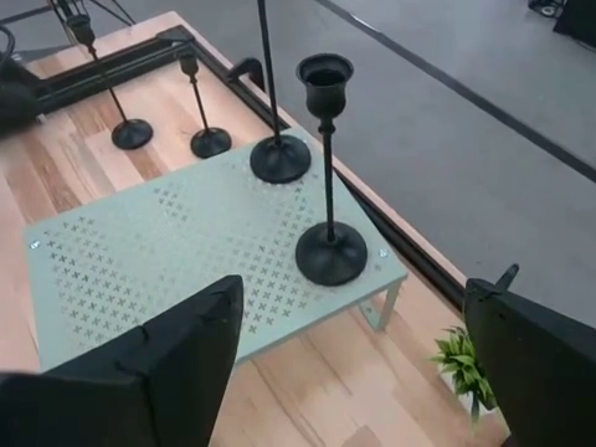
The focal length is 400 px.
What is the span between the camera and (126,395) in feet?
0.178

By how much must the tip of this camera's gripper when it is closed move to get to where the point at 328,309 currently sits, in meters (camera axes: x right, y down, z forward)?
(0.011, 0.059, 0.250)

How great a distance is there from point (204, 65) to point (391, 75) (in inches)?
56.49

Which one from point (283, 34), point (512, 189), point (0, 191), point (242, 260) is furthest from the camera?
point (283, 34)

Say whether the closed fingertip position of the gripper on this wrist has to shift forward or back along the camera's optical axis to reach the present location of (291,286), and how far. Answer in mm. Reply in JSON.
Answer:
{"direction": "forward", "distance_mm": 264}

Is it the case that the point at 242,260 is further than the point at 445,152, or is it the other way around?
the point at 445,152

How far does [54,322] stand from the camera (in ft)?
1.175

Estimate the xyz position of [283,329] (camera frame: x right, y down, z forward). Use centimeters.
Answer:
(-1.2, 9.2, 34.9)

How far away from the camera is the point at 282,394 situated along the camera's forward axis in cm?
46.0

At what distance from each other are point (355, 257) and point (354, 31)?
2178 mm

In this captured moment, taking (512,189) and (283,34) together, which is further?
(283,34)

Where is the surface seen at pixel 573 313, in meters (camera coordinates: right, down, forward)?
(0.921, 0.302, 1.282)

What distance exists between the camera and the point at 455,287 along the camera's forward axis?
19.99 inches

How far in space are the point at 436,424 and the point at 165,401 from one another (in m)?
0.457

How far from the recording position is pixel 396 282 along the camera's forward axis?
37.5 centimetres

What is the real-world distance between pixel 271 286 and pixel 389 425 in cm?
22.0

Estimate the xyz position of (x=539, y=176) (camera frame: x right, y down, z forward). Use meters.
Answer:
(1.003, -0.193, 1.603)

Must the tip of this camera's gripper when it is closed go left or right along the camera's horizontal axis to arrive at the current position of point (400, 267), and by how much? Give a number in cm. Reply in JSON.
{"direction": "right", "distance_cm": 8.1}

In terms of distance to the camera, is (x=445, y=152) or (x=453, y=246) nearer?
(x=453, y=246)

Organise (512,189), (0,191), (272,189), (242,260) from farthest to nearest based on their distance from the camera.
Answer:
(512,189) → (0,191) → (272,189) → (242,260)

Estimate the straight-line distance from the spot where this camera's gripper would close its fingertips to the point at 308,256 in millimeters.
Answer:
266

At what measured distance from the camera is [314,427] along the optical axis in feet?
1.443

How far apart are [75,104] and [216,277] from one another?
564 mm

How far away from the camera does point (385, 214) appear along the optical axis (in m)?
0.577

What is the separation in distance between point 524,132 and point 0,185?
1.888 meters

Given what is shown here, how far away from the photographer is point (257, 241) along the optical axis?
0.399 m

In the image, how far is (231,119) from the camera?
71.1 centimetres
